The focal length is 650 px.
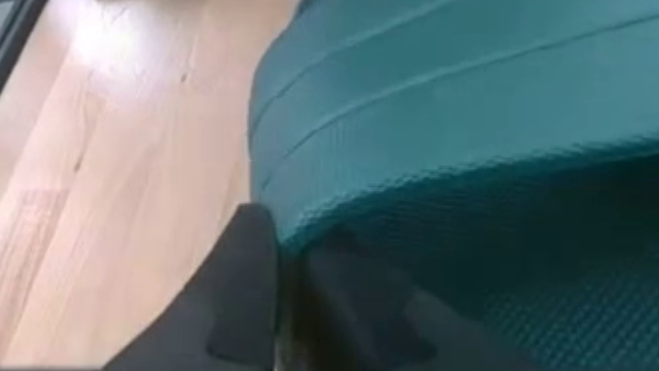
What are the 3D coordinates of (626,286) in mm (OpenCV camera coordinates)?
(48, 16, 117)

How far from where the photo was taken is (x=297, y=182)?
0.304 feet

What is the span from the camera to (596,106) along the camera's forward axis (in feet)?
0.273

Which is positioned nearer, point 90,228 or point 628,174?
point 628,174

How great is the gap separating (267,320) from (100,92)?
0.333 meters

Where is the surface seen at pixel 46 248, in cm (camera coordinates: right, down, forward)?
(-14.3, 3.2, 31.7)

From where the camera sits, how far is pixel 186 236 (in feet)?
0.975

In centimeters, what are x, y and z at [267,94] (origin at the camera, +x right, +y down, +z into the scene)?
(-1.1, -1.6, 11.4)

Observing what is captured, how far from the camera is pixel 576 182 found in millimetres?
125

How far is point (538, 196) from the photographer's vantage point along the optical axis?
124 mm

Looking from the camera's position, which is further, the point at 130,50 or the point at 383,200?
the point at 130,50

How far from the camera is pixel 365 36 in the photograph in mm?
106

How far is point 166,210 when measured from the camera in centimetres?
30.8

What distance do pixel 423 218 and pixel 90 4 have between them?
1.223ft

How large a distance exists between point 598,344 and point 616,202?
25 millimetres

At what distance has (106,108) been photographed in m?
0.359

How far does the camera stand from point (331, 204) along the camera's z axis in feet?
0.280

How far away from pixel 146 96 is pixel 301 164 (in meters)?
0.282

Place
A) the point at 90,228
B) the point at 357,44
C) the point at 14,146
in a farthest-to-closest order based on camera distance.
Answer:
the point at 14,146
the point at 90,228
the point at 357,44

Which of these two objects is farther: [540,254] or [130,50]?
[130,50]

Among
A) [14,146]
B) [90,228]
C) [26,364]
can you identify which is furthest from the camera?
[14,146]

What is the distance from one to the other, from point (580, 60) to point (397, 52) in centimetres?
2.5
